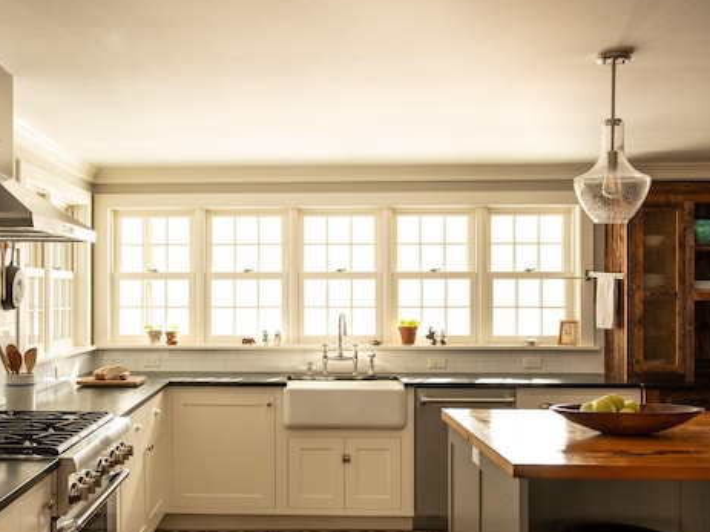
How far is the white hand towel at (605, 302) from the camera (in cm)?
574.4
